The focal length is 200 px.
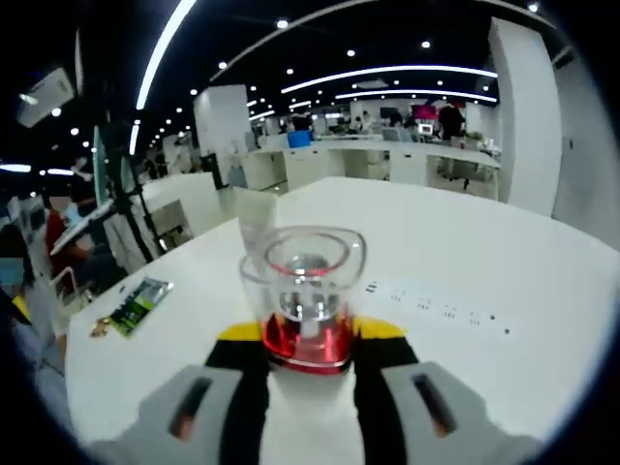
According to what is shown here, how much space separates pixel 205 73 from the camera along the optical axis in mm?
2743

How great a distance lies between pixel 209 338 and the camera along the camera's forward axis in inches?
8.81

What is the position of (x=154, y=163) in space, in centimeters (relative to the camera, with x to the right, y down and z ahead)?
(-386.8, -165.7, 369.4)

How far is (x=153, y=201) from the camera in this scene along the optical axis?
4.452ft

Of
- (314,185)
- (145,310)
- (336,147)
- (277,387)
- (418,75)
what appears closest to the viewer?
(277,387)

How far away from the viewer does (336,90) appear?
4880 millimetres

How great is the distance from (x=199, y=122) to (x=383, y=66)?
439.5 cm

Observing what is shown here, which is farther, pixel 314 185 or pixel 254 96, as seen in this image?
pixel 254 96

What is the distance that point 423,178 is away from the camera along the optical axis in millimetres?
1733

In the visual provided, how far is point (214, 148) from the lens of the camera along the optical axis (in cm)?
379.2

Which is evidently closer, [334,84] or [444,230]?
[444,230]

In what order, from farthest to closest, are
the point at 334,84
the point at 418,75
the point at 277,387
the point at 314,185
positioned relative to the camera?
the point at 334,84 > the point at 418,75 > the point at 314,185 > the point at 277,387

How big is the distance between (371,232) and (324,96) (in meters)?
6.101

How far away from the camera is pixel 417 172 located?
5.740 feet

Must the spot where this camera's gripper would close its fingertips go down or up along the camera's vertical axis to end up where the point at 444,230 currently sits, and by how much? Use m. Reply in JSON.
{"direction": "up", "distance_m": 0.056}

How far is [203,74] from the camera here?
274.9 cm

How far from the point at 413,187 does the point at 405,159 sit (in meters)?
1.331

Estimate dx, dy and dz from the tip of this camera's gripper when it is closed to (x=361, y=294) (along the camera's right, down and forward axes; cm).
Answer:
(6.1, 3.7, 14.6)

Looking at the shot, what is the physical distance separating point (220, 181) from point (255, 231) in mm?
4573

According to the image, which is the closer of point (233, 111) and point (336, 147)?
point (336, 147)

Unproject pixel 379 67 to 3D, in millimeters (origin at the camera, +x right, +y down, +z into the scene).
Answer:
(1526, -3668, 3270)

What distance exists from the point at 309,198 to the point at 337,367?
63.3 cm

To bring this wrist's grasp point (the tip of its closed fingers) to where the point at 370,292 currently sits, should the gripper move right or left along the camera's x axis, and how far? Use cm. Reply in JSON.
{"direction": "right", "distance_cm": 7.4}

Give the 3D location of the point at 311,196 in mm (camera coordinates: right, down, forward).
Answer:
(0, -118, 695)

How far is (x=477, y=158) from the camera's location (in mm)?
1486

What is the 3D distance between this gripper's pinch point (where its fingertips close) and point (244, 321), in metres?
0.177

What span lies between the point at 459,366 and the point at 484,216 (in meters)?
0.473
